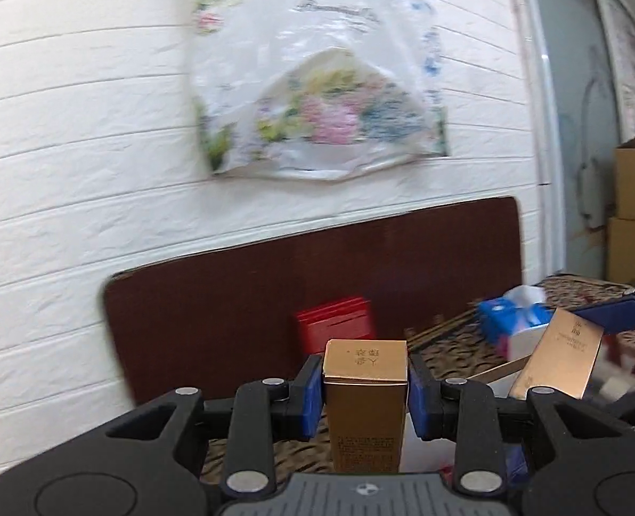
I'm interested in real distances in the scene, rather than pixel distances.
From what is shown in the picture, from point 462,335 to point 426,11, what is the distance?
0.500 meters

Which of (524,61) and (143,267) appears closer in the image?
(143,267)

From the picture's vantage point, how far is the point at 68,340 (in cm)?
34.6

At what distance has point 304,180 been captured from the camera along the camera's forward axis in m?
0.468

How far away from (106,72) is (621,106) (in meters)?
1.973

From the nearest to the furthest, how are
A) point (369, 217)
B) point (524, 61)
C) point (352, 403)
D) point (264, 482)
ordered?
1. point (264, 482)
2. point (352, 403)
3. point (369, 217)
4. point (524, 61)

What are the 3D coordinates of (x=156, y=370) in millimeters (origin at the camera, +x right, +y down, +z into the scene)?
(-170, 114, 383)

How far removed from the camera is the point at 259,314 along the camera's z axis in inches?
17.20

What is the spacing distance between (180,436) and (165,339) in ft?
1.118

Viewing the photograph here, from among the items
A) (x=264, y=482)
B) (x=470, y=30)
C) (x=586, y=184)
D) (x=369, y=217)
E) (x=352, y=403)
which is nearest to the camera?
(x=264, y=482)

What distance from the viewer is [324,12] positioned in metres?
0.396

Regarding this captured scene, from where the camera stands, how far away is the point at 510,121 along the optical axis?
0.679 meters

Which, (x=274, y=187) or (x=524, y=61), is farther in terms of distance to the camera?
(x=524, y=61)

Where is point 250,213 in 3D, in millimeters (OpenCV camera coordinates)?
(-74, -49, 439)

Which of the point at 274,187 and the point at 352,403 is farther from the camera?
the point at 274,187

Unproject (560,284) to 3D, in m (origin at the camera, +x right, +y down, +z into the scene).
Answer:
(0.505, 0.052, 0.726)

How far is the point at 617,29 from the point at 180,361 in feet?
7.871

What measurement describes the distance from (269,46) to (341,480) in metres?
0.410

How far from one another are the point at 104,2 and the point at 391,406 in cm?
46.0

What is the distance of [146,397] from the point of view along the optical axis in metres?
0.378

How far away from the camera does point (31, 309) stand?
0.323m

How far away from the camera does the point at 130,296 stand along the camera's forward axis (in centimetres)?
36.7

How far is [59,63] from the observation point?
31.0 cm
